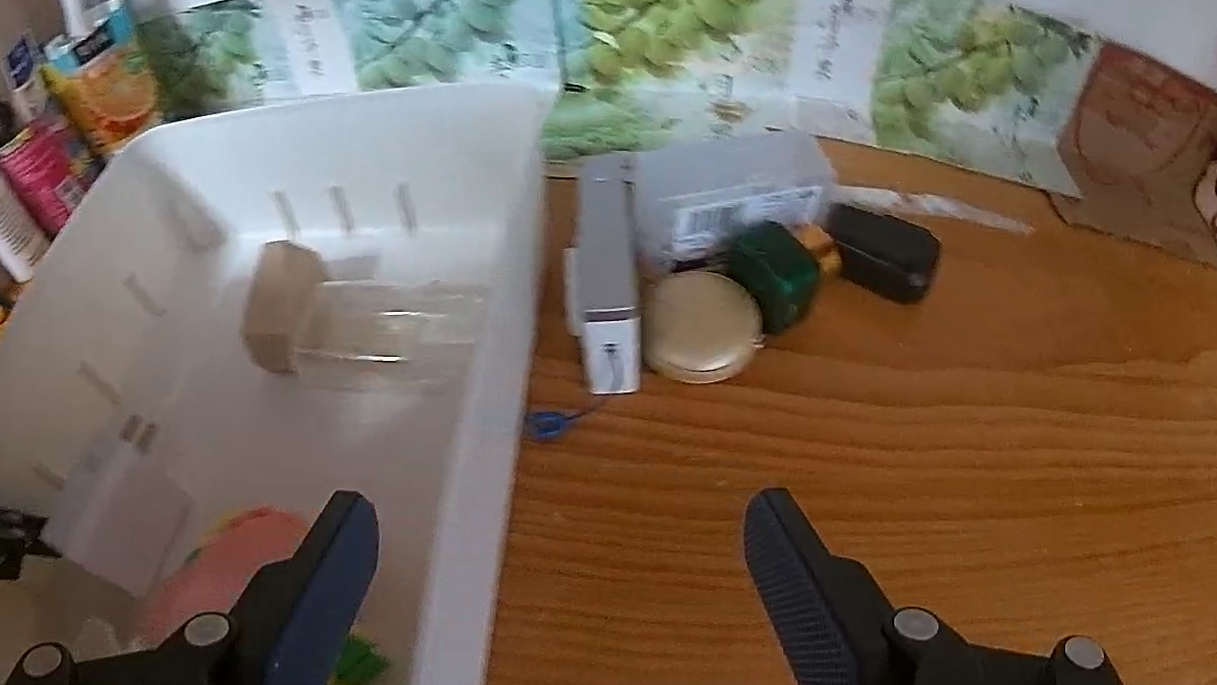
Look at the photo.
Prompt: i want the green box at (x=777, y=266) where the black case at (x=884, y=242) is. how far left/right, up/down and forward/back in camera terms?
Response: 2.5in to the right, then 0.6in up, then 0.8in forward

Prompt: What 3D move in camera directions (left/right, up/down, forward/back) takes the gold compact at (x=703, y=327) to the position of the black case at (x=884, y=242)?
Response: 3.7in to the right, then 1.6in up, then 0.4in forward

